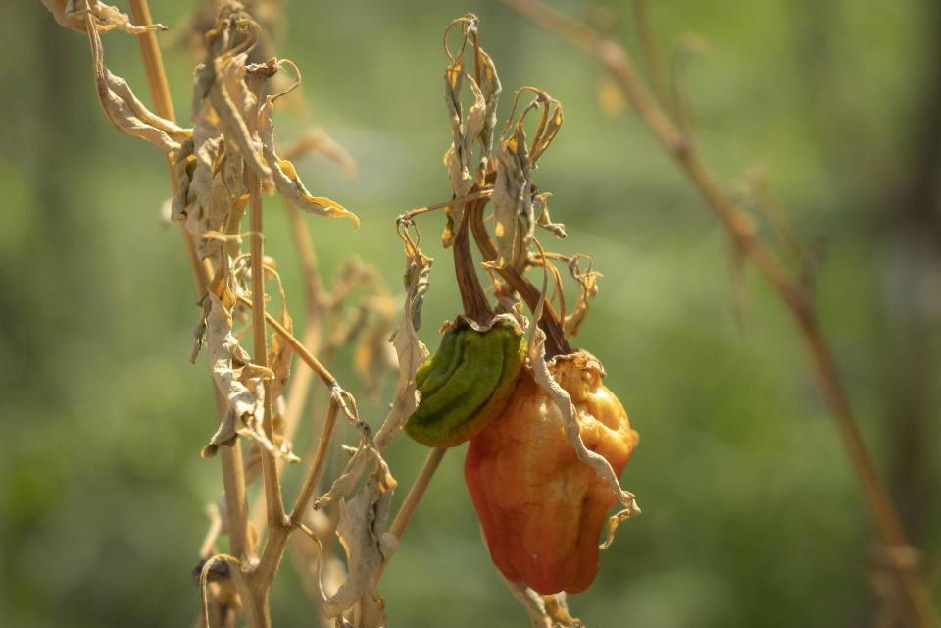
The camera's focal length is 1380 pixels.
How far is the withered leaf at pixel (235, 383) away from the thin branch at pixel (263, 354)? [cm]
1.3cm.
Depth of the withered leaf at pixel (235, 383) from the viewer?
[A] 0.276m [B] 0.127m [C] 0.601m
A
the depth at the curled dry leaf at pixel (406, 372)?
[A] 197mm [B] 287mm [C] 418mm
B
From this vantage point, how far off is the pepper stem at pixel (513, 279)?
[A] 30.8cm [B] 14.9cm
A
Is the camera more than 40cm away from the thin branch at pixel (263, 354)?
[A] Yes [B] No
B
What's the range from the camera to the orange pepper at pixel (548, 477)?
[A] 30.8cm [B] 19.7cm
A
